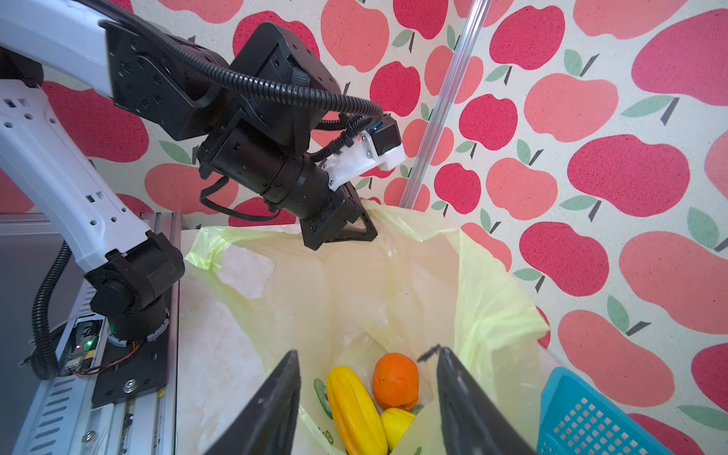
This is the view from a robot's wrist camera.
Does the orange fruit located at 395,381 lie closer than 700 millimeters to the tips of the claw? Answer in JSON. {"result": true}
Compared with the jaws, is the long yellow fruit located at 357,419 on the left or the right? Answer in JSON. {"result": "left"}
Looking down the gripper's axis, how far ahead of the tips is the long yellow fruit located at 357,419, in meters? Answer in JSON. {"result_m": 0.125}
